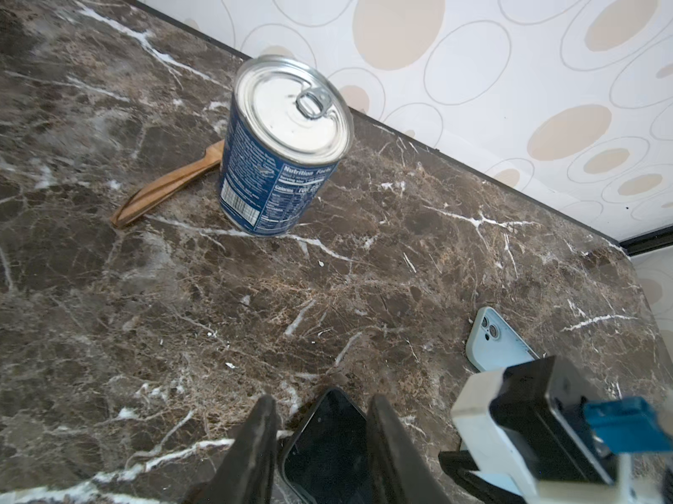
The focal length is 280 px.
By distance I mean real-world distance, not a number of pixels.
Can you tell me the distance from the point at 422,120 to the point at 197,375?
44.2 centimetres

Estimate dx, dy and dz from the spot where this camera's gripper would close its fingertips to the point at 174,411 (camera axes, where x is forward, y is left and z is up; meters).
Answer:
(0.098, 0.107, -0.054)

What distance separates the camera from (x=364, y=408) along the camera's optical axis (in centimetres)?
25.8

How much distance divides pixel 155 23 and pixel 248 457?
39.9 cm

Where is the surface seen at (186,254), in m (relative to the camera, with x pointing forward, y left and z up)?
(0.230, 0.126, -0.002)

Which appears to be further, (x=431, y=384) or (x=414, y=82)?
(x=414, y=82)

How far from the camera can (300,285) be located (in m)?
0.27

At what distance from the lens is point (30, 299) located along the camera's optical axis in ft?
0.57

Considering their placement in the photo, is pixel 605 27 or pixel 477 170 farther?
pixel 477 170

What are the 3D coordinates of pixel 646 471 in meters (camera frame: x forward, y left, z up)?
(0.418, -0.429, -0.285)

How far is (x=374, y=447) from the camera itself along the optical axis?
0.269 ft

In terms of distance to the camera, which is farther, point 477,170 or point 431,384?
point 477,170

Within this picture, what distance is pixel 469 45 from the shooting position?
36.3 cm

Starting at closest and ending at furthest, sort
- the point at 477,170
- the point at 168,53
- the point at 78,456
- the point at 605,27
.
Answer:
1. the point at 78,456
2. the point at 168,53
3. the point at 605,27
4. the point at 477,170

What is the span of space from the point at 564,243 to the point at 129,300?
26.47 inches

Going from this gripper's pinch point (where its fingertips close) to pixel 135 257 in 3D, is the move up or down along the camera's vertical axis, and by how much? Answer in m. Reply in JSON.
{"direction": "up", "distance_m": 0.047}

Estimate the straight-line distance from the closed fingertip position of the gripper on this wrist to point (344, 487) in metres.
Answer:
0.18

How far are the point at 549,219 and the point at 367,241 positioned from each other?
0.43m

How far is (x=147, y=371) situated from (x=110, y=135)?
0.617 feet

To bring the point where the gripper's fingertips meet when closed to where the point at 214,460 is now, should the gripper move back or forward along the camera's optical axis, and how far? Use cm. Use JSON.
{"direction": "forward", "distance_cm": 10.0}

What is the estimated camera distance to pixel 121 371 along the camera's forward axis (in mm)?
186

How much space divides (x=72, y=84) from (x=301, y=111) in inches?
8.35

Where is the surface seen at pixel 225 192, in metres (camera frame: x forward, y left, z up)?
(0.233, 0.094, 0.047)

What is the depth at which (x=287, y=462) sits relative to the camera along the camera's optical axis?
8.13 inches

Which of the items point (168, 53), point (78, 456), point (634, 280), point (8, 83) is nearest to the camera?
point (78, 456)

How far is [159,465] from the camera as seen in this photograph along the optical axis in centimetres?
17.9

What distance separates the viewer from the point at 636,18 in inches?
13.18
